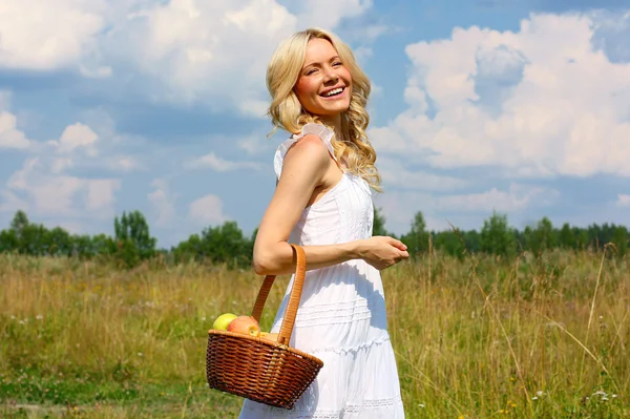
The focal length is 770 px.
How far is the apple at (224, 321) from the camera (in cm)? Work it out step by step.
Opposite edges: (229, 312), (216, 330)
Actual span ≈ 7.0 cm
Span in the image = √((229 - 216)² + (330 - 312)²) = 22 px
Distance = focal length × actual span / span in the image = 770 × 7.0 / 22 = 245.0 cm
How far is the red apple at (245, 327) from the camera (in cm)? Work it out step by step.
Opposite edges: (228, 325), (260, 331)
Actual span ≈ 10.0 cm
Span in the image = √((260 - 228)² + (331 - 325)²) = 33 px
Distance = focal length × actual span / span in the image = 770 × 10.0 / 33 = 233.3 cm
